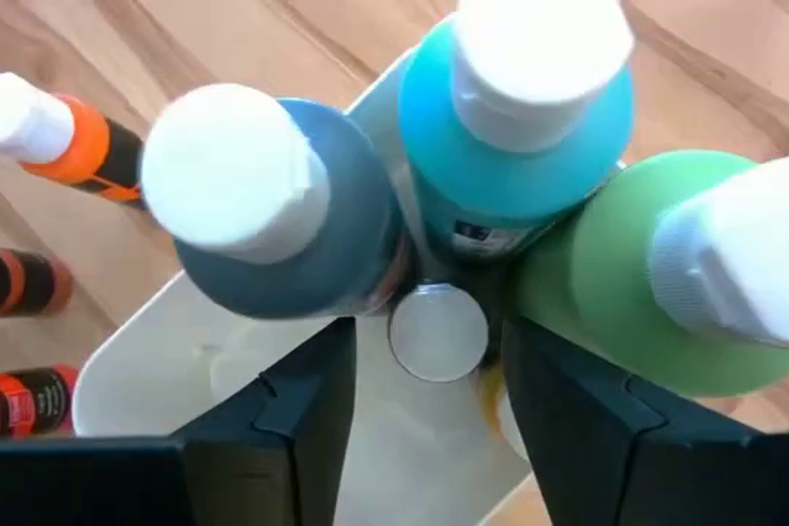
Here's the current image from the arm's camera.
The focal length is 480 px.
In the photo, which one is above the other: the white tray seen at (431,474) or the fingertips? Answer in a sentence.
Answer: In the photo, the fingertips are above the white tray seen at (431,474).
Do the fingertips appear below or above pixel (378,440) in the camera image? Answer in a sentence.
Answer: In the camera image, the fingertips are above pixel (378,440).
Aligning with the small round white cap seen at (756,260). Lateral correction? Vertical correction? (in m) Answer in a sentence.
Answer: In the wrist camera view, aligning the jaws with the small round white cap seen at (756,260) takes a move of 0.039 meters to the right and 0.033 meters up.
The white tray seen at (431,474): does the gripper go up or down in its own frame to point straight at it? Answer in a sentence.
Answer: In the gripper's frame, pointing straight at the white tray seen at (431,474) requires the gripper to move down.
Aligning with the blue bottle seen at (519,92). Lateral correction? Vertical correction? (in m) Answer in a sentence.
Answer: In the wrist camera view, aligning the jaws with the blue bottle seen at (519,92) takes a move of 0.008 meters to the right and 0.054 meters up.
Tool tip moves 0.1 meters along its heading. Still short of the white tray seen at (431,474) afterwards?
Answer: No
